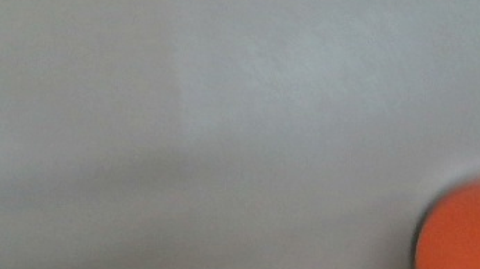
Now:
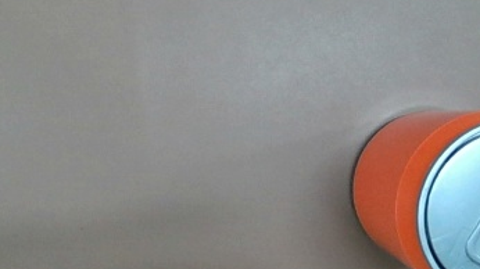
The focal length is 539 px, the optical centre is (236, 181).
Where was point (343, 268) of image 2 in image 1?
out of view
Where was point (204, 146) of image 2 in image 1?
[258, 217]
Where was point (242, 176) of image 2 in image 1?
[298, 246]
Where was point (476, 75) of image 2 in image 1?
out of view
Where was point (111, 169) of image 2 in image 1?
[161, 245]
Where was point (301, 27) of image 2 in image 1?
[358, 88]
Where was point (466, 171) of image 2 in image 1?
out of view
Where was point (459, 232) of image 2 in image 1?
out of view
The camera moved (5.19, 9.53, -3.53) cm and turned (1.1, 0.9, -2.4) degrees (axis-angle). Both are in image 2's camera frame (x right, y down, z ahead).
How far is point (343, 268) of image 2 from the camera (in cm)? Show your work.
Match in image 1: out of view, so can't triangulate
Depth ≈ 66.8 cm
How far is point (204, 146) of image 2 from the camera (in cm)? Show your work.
Match in image 1: (258, 217)
Lens distortion: small
With the camera's turn undone = (258, 217) rotated by (-1.1, -0.9, 2.4) degrees = (248, 228)
Parallax in y = 228 − 146 = 82 px
Pixels from centre = 228 − 181 = 47 px
Depth = (focal length × move down − pixels from centre × move ahead) / parallax = (539 × 9.53 − 47 × (-3.53)) / 82 = (5136.67 − (-165.91)) / 82 = 5302.58 / 82 = 64.7 cm
